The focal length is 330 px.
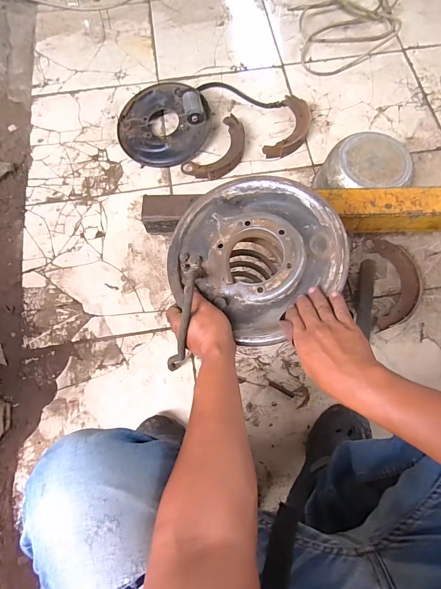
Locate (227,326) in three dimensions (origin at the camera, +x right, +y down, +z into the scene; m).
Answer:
(0.009, 0.045, 0.453)

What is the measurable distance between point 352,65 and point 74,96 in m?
0.870

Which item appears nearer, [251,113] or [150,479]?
[150,479]

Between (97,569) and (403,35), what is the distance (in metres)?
1.478

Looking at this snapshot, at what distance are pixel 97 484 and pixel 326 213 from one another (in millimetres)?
443

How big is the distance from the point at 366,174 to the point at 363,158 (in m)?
0.045

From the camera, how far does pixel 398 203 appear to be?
68.2cm

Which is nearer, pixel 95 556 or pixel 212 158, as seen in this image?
pixel 95 556

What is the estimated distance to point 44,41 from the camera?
1.078 meters

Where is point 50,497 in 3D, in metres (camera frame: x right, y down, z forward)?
(-0.141, 0.168, 0.270)

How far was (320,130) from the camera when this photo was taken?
3.146ft

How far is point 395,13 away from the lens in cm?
106.9

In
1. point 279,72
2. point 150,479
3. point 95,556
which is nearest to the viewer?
point 95,556

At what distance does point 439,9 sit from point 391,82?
0.369 meters

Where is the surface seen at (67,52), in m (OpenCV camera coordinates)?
(-0.497, -0.785, 1.061)

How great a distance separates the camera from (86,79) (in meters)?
1.027

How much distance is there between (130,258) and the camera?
0.834 metres

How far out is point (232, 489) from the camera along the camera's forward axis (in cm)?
28.7

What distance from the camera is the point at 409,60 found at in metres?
1.031

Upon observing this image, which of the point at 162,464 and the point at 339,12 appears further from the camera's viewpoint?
the point at 339,12

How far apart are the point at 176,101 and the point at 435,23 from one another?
901 mm

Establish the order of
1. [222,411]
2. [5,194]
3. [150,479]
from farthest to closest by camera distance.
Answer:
[5,194] → [222,411] → [150,479]

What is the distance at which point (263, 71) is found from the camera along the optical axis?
1.041m
